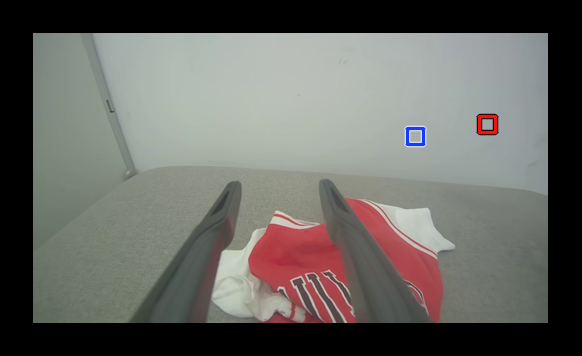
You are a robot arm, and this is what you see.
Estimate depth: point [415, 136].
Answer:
23.8 in
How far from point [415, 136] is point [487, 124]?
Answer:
9.0 in
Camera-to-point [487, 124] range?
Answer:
23.0 in
